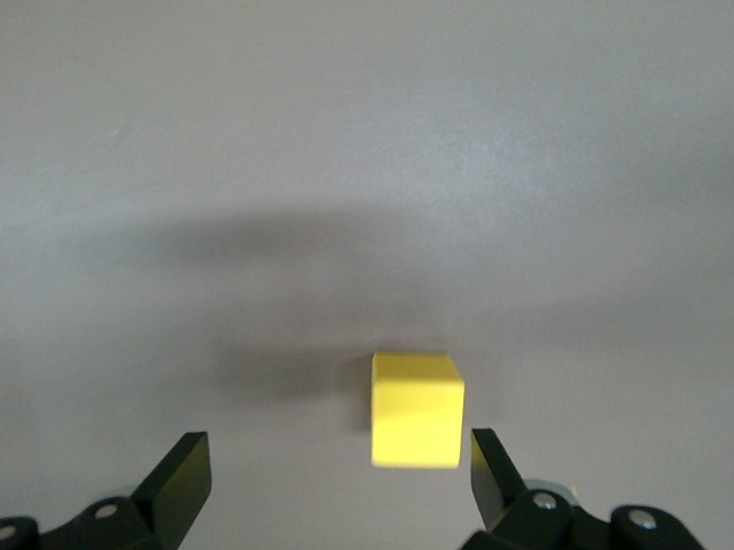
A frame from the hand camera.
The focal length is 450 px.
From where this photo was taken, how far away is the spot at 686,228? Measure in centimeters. 27.7 centimeters.
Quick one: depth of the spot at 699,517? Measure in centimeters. 31.0 centimeters.
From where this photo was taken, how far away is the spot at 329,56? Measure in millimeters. 259 millimeters.
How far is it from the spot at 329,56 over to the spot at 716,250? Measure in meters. 0.269 meters.
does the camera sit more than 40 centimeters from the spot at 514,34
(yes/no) No.
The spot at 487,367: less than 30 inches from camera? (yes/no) Yes.
